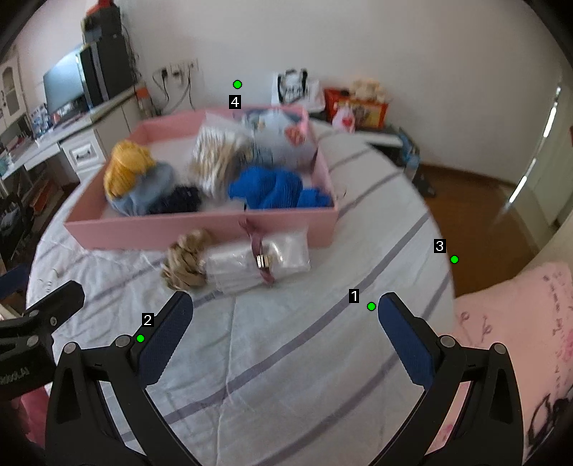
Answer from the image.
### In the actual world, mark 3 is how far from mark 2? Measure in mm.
1559

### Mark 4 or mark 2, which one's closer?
mark 2

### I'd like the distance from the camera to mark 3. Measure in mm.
1097

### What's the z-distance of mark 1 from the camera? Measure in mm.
167

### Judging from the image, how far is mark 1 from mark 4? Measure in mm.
1424

